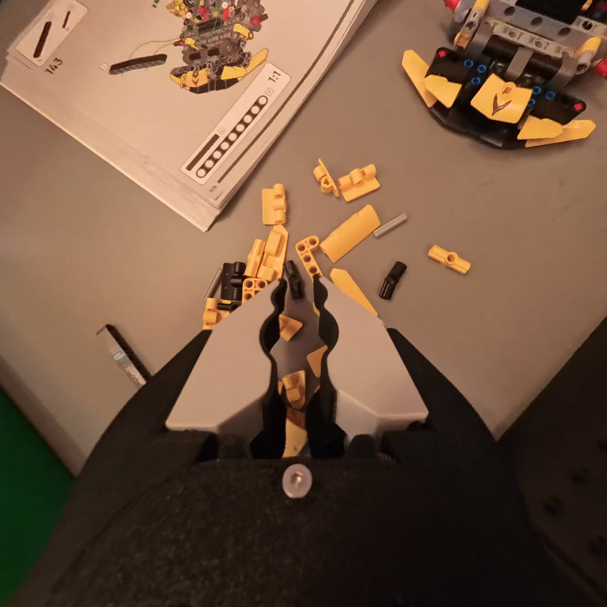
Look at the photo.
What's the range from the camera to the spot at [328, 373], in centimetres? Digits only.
7.8
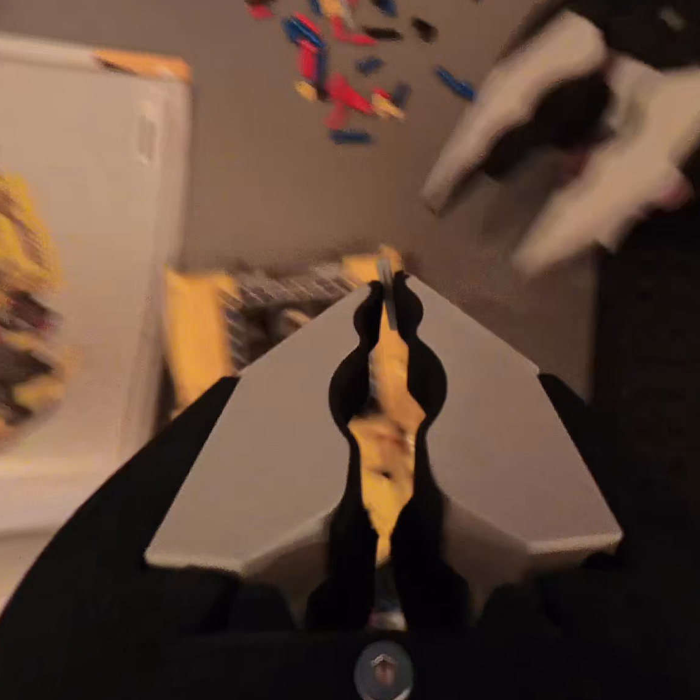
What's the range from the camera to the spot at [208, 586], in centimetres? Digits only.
6.4
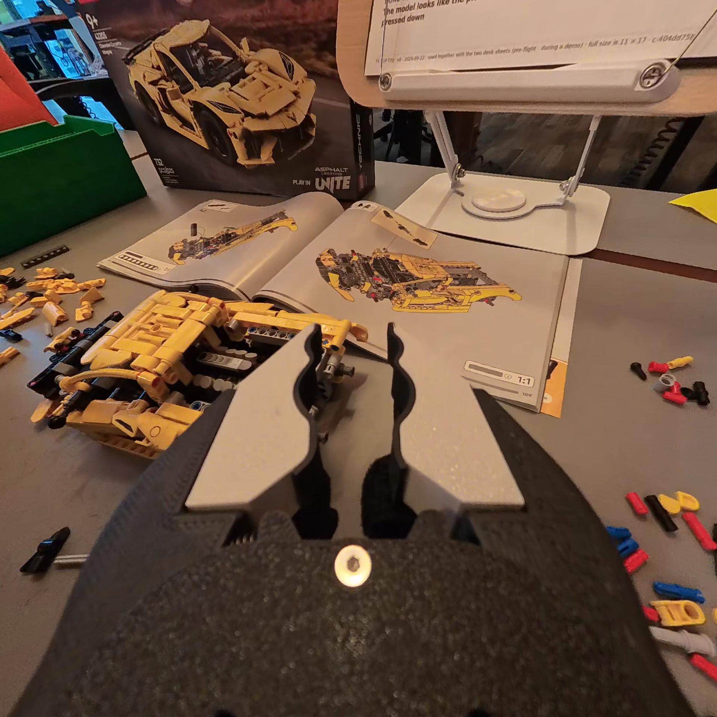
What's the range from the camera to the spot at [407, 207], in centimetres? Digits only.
39.7
